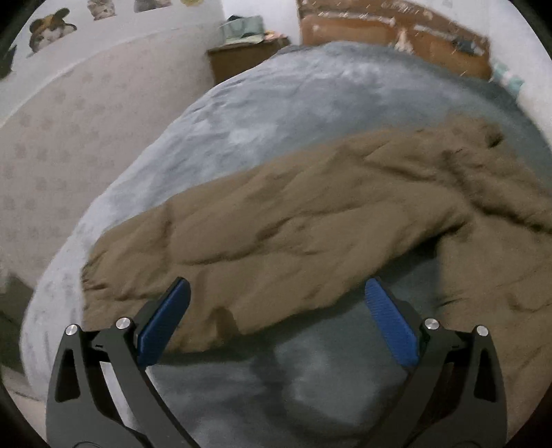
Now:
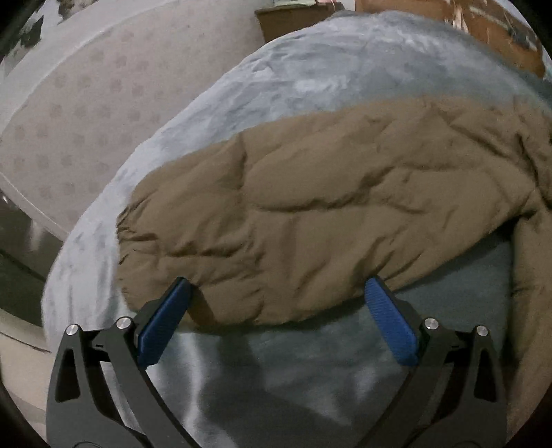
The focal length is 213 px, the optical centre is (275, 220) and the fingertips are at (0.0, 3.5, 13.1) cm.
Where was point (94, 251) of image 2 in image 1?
[63, 299]
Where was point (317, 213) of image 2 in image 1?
[222, 264]
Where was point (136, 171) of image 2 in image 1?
[93, 226]
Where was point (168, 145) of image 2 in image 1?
[119, 203]
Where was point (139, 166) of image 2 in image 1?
[96, 221]
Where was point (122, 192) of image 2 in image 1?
[82, 246]
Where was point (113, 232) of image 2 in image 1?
[78, 282]
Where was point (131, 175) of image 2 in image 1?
[90, 229]
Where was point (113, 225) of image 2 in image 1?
[77, 277]
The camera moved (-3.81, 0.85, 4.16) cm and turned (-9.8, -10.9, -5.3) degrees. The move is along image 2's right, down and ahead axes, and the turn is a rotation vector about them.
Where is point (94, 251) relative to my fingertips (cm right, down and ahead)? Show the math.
Match in image 1: (63, 299)
Lens distortion: too large to triangulate
Estimated depth ≈ 18.6 cm
Right of the camera ≈ -22.1 cm
Down from the camera ≈ 3.8 cm
From the fingertips = (right, down, depth) − fingertips = (-22.1, 3.8, 18.6) − (0.0, 3.5, 13.1) = (-22.1, 0.3, 5.5) cm
Between the fingers? no
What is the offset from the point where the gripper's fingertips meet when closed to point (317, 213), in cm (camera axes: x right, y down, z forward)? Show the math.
Match in image 1: (222, 264)
Lens distortion: small
Corrected for the turn = (222, 264) rotated by (9.8, 10.9, 5.3) degrees = (262, 223)
Disparity in x = 262 − 317 = -55 px
Pixels from centre = 262 − 275 = -13 px
Depth = (focal length × move right − pixels from centre × move ahead) / disparity = (213 × (-3.81) − (-13) × 4.16) / (-55) = (-811.53 − (-54.08)) / (-55) = -757.45 / (-55) = 13.8 cm
Right of the camera = (x − centre x) × depth / focal length = (317 − 275) × 13.8 / 213 = 2.7 cm
Down from the camera = (y − centre y) × depth / focal length = (213 − 220) × 13.8 / 213 = -0.5 cm
From the fingertips = (right, down, depth) − fingertips = (2.7, -0.5, 13.8) − (0.0, 3.5, 13.1) = (2.7, -4.0, 0.7) cm
Between the fingers? no
